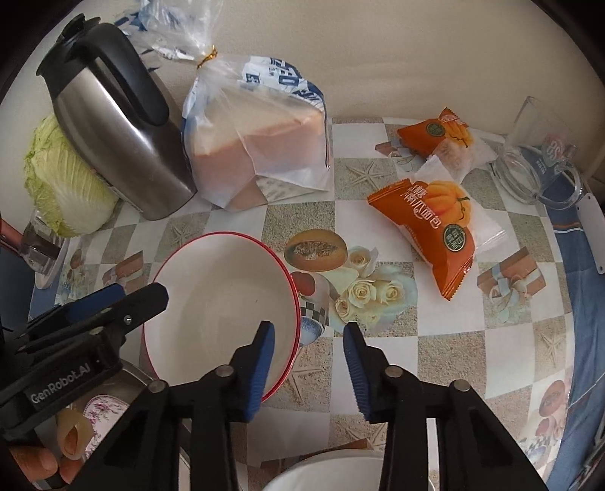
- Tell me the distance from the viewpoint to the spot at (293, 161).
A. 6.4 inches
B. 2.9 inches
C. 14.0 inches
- A
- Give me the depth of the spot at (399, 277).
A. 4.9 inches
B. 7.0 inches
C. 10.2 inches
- B
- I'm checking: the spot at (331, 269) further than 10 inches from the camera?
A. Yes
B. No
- B
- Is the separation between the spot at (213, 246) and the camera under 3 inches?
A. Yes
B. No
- B
